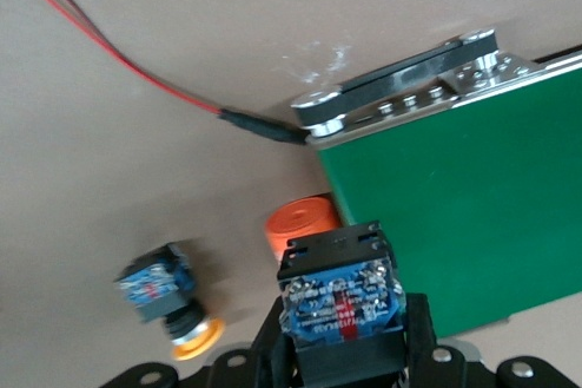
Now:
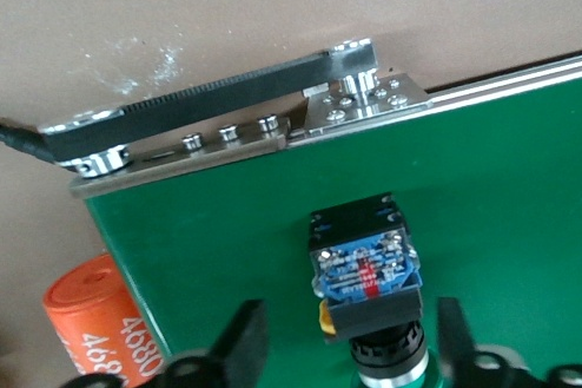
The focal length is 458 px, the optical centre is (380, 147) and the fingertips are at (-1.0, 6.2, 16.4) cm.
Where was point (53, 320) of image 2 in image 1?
[273, 243]
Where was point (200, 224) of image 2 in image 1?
[394, 164]
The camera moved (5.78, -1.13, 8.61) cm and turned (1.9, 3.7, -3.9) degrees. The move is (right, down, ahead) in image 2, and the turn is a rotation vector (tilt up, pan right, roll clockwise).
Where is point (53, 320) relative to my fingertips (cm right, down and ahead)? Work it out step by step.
In image 1: (273, 243)
Lens distortion: small
With the camera's turn undone = (273, 243) rotated by (-1.9, -3.7, 3.9) degrees = (233, 252)
Parallax in x = 233 - 53 = 180 px
Pixels from centre = 233 - 380 = -147 px
Depth = (focal length · move right - pixels from centre · move ahead) / parallax = (458 · 5.78 - (-147) · 8.61) / 180 = (2647.24 - (-1265.67)) / 180 = 3912.91 / 180 = 21.7 cm
Right of the camera ≈ -15.7 cm
Down from the camera ≈ 8.3 cm
From the fingertips = (right, down, depth) - fingertips = (-15.7, 8.3, 21.7) - (-1.0, 6.2, 16.4) = (-14.7, 2.1, 5.3) cm
Between the fingers? no
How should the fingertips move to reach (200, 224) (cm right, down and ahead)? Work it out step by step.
In image 1: (394, 164)
Lens distortion: small
With the camera's turn undone = (394, 164) rotated by (-1.9, -3.7, 3.9) degrees = (363, 179)
Parallax in x = 363 - 200 = 163 px
Pixels from centre = 363 - 380 = -17 px
Depth = (focal length · move right - pixels from centre · move ahead) / parallax = (458 · 5.78 - (-17) · 8.61) / 163 = (2647.24 - (-146.37)) / 163 = 2793.61 / 163 = 17.1 cm
Right of the camera = (x - centre x) · depth / focal length = (200 - 380) · 17.1 / 458 = -6.7 cm
Down from the camera = (y - centre y) · depth / focal length = (224 - 147) · 17.1 / 458 = 2.9 cm
From the fingertips = (right, down, depth) - fingertips = (-6.7, 2.9, 17.1) - (-1.0, 6.2, 16.4) = (-5.7, -3.3, 0.7) cm
Between the fingers? no
